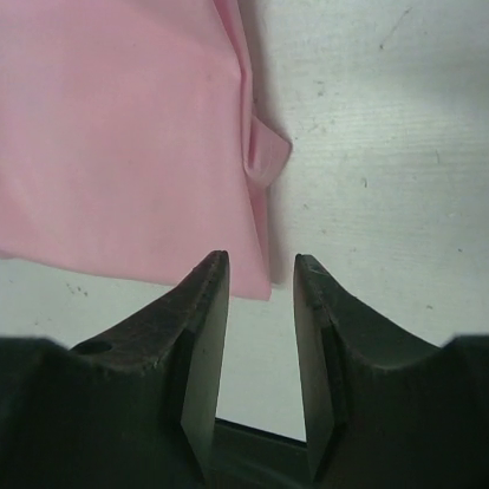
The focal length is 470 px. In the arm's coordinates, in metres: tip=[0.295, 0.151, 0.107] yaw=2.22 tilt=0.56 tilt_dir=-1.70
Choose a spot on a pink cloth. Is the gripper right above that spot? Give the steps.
Pink cloth: pixel (80, 54)
Where the gripper would land: (348, 150)
Offset right in the picture ≈ -0.154 m
Offset up in the picture ≈ 0.038 m
Picture right, in the arm's axes = (cos(yaw), sin(yaw)) = (cos(2.22), sin(2.22)) = (-0.605, 0.797)
Picture up, in the arm's axes = (-sin(yaw), cos(yaw)) = (-0.797, -0.605)
Move = offset right × picture right + offset up × picture up = -0.154 × (-0.605, 0.797) + 0.038 × (-0.797, -0.605) = (0.063, -0.146) m
New position = tip + move = (0.295, 0.151) + (0.063, -0.146) = (0.358, 0.005) m
Distance to move = √(0.063² + (-0.146)²) = 0.159 m
Lined up (within 0.02 m)? 0.159 ≥ 0.02, so no
